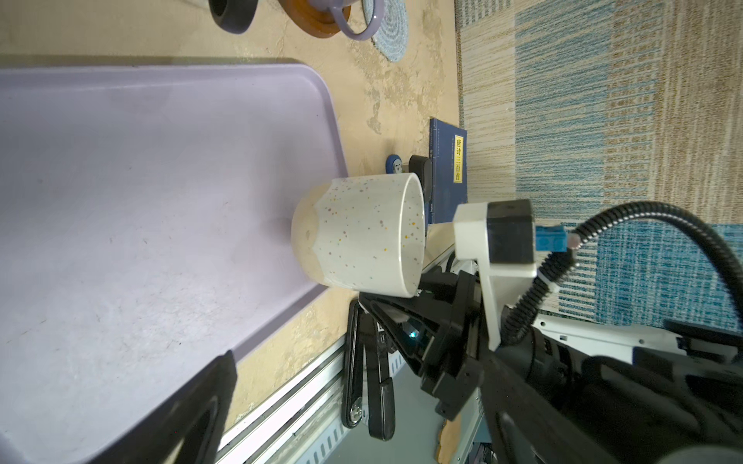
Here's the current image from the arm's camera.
Relative to my gripper, is the wooden coaster at (315, 21) on the left or the right?

The wooden coaster at (315, 21) lies to the gripper's left.

From the camera, how far is the blue-grey woolly coaster at (390, 37)?

Seen from the camera, the blue-grey woolly coaster at (390, 37) lies at a depth of 374 mm.

Where does the blue-grey woolly coaster at (390, 37) sit, left or right, with respect to the gripper?

To line up with the blue-grey woolly coaster at (390, 37), the gripper must shift right.

Say how the jaws should travel, in their own frame, to arrive at the speckled white cup.

Seen from the gripper's frame, the fingertips reach the speckled white cup by moving 2 mm to the left, 11 mm up and 96 mm forward.

From the tips of the fingers, how far forward along the approach axis is the wooden coaster at (315, 21)?

The along-axis distance from the fingertips to the wooden coaster at (315, 21) works out to 265 mm.

To aim straight at the blue-grey woolly coaster at (390, 37), how far up or down in the gripper's frame should the gripper travel?

Aligning the fingers with the blue-grey woolly coaster at (390, 37), as seen in the wrist camera, takes a vertical move of 145 mm up.

